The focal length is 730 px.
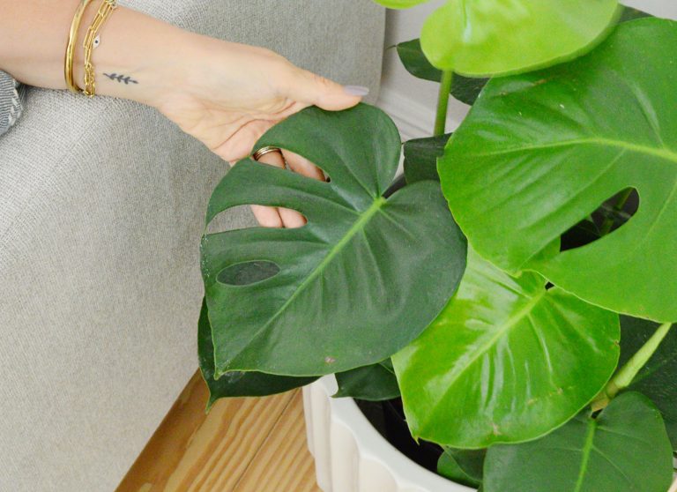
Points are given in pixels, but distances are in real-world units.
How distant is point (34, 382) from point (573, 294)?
54 cm

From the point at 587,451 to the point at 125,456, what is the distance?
2.14 feet

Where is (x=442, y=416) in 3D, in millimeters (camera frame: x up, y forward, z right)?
(-128, 550, 79)

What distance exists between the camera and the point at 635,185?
0.50m

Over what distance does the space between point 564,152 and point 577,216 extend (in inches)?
2.0

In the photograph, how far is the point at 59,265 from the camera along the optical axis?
71cm

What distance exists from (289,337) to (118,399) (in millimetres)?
451

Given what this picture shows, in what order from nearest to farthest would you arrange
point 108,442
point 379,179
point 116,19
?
point 379,179, point 116,19, point 108,442

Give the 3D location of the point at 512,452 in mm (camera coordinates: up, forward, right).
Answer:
(-161, 569, 136)

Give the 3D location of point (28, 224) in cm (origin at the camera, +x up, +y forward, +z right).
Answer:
(2, 66, -28)

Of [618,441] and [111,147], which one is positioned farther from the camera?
[111,147]

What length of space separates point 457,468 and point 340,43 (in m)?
0.64

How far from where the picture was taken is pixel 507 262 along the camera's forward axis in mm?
489

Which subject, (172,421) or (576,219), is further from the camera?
(172,421)

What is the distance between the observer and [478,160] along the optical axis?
0.52 m

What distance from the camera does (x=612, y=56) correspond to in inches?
20.5

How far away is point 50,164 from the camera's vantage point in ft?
2.23

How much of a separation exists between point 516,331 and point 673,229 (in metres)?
0.14

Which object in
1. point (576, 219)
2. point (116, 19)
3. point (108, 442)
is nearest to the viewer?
point (576, 219)

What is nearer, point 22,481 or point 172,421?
point 22,481

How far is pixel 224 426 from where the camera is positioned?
1161 mm

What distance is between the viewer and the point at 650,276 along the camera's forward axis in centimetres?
47

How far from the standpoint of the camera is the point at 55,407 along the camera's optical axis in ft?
2.61
